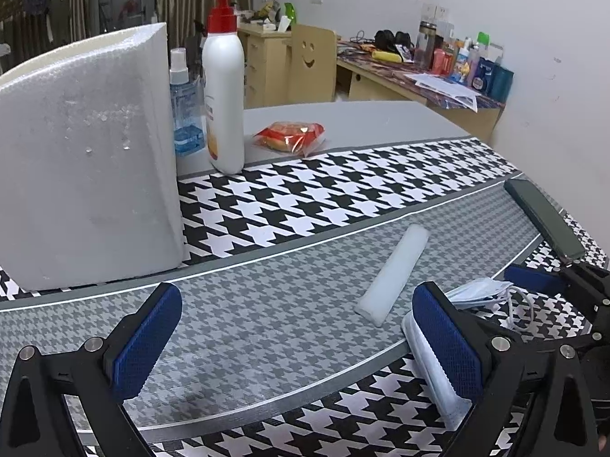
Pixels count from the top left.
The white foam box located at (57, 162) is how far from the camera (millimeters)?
107
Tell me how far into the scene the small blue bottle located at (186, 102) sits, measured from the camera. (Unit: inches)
11.3
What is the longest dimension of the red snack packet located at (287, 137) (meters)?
0.085
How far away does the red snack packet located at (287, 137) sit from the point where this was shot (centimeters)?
32.8
